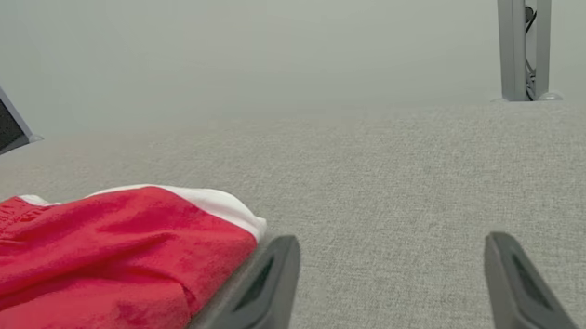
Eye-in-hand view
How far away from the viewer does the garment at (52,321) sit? 7.9 inches
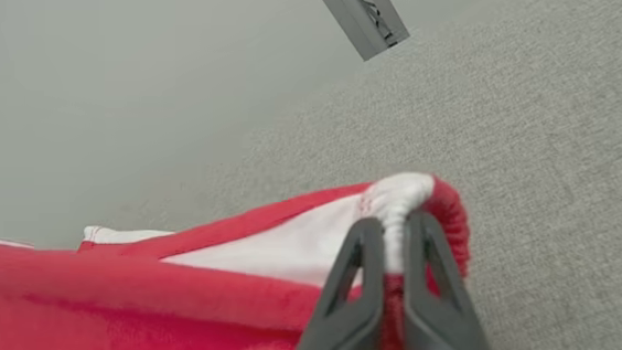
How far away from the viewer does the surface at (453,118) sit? 9.4 inches
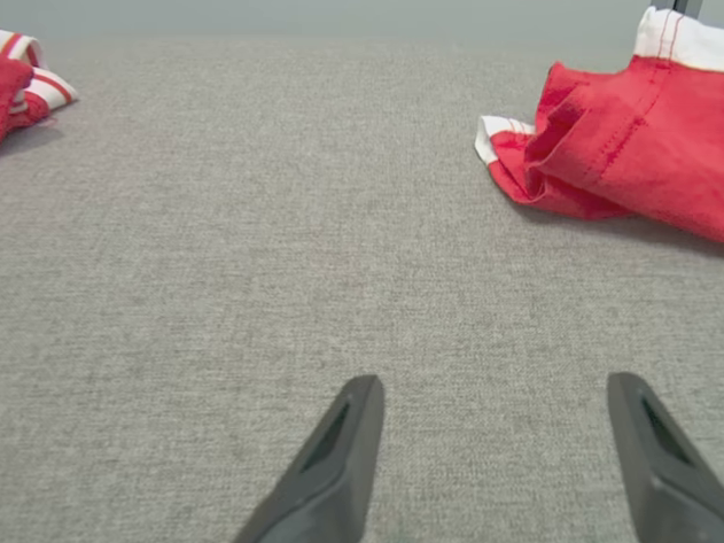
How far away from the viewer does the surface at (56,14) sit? 28.2 inches
